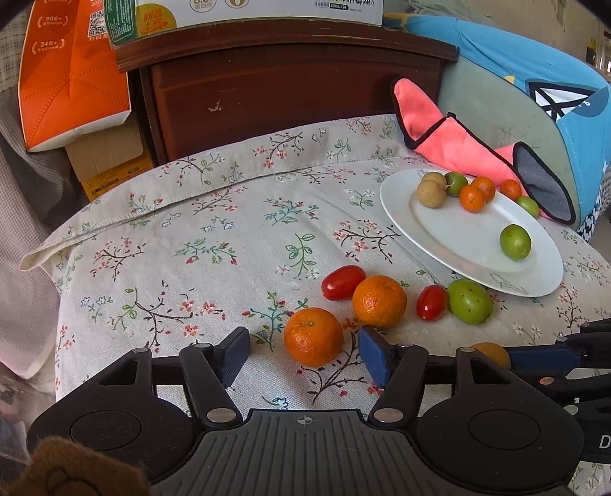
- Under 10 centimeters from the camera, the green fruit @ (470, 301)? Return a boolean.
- False
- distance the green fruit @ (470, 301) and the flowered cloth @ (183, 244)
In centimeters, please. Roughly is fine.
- ~22 centimeters.
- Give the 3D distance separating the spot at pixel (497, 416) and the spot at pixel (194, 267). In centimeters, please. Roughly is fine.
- ~21 centimeters.
